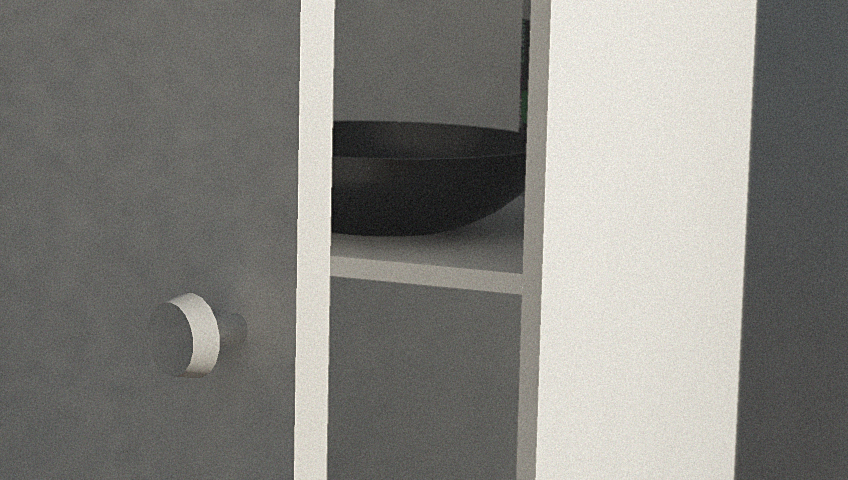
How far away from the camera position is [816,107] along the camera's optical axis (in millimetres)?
2029

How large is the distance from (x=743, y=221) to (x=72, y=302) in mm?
414

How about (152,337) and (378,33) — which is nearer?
(152,337)

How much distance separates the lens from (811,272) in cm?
204.6

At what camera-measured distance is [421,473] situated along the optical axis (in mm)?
1172

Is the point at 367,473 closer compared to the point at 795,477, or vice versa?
the point at 367,473

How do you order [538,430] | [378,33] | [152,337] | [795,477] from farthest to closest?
[795,477]
[378,33]
[538,430]
[152,337]

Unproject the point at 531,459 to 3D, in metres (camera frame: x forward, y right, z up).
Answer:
(0.815, 0.040, -0.082)

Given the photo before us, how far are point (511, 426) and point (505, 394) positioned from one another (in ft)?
0.06

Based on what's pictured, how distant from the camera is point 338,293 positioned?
1.18 meters

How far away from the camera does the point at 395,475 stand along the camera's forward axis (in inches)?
46.39

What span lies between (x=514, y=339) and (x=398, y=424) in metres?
0.08

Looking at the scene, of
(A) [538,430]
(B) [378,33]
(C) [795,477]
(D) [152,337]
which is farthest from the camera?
(C) [795,477]

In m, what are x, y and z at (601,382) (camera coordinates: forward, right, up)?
(0.882, 0.072, -0.058)

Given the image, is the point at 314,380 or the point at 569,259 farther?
the point at 569,259

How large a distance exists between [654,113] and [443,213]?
0.373 feet

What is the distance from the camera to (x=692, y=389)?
1016 millimetres

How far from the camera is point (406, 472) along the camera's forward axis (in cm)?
117.6

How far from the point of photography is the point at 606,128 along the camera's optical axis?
0.86 m

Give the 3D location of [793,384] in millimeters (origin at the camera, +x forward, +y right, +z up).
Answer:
(2088, 355, -139)

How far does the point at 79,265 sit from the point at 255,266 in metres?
0.10

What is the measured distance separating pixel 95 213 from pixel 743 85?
1.323 ft

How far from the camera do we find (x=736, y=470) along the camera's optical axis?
2.22 metres
